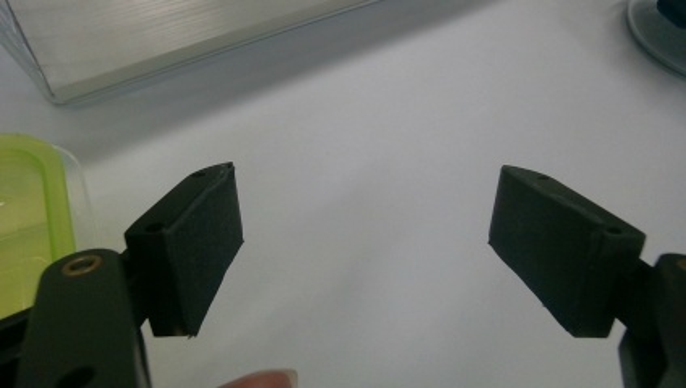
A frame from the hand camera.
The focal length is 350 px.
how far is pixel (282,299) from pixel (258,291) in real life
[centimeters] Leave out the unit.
1.2

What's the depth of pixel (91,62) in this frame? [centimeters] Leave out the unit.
20.1

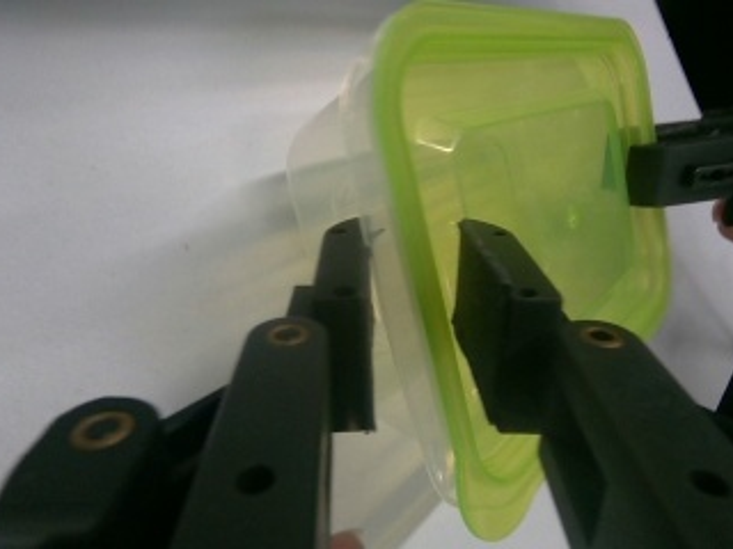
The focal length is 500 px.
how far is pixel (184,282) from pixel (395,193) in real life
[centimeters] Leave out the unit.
6.1

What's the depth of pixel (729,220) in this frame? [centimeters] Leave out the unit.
20.7

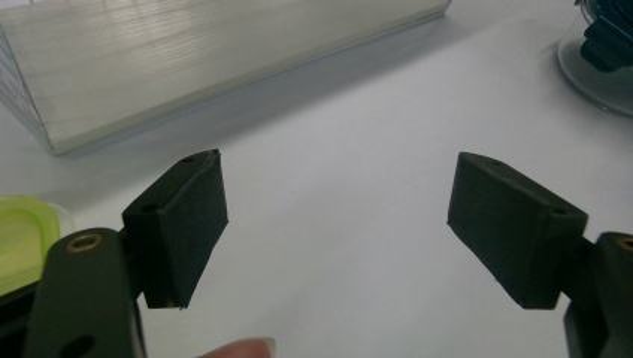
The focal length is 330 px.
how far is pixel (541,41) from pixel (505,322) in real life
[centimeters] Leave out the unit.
33.0

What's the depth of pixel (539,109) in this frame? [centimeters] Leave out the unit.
30.1

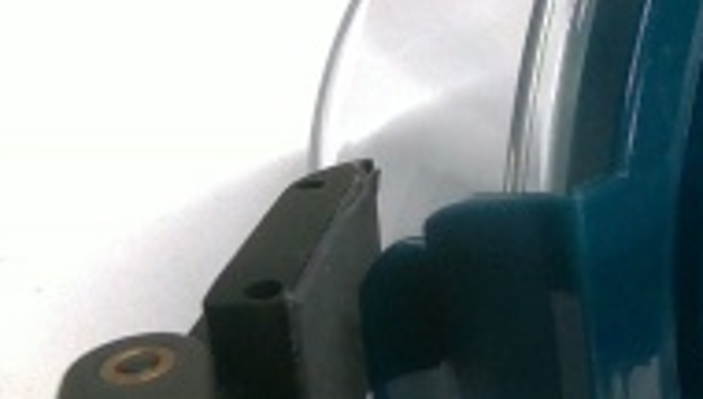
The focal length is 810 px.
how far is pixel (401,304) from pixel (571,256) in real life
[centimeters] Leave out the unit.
2.6

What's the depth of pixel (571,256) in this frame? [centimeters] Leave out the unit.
7.7

